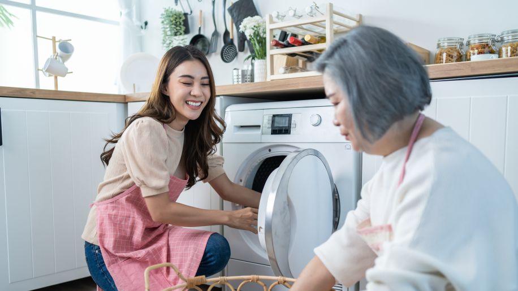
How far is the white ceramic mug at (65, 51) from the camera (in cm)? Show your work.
Edge pixels: (65, 40), (65, 62)
Real size ~ 12.7 cm
Size in the image = 62 - 40 = 22 px
Focal length ~ 440 px
Depth = focal length * real size / size in the image = 440 * 12.7 / 22 = 254.0 cm
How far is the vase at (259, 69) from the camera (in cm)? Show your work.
Edge pixels: (260, 59), (260, 82)
Real size ~ 11.5 cm
Size in the image = 82 - 59 = 23 px
Depth = focal length * real size / size in the image = 440 * 11.5 / 23 = 220.0 cm
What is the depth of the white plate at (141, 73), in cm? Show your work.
Edge pixels: (139, 53), (139, 92)
Real size ~ 24.9 cm
Size in the image = 92 - 53 = 39 px
Depth = focal length * real size / size in the image = 440 * 24.9 / 39 = 280.9 cm
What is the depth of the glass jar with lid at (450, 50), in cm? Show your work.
Edge pixels: (435, 51), (463, 51)
Real size ~ 11.1 cm
Size in the image = 463 - 435 = 28 px
Depth = focal length * real size / size in the image = 440 * 11.1 / 28 = 174.4 cm
